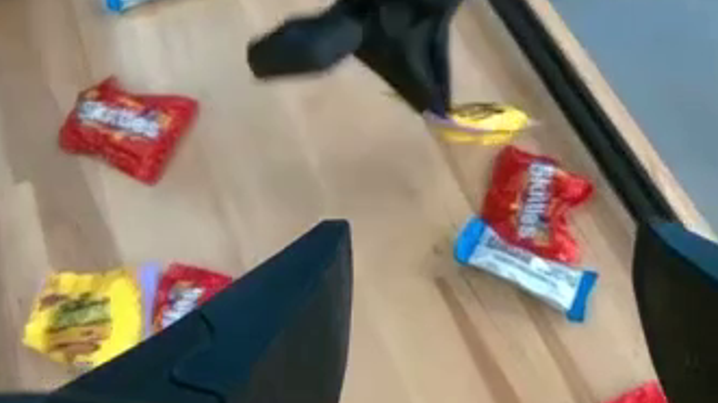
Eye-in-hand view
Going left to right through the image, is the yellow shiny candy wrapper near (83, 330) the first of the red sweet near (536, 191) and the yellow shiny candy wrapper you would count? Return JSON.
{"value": "yes"}

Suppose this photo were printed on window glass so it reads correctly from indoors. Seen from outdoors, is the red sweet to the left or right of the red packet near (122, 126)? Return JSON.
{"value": "left"}

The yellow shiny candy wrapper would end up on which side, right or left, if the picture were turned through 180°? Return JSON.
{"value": "right"}

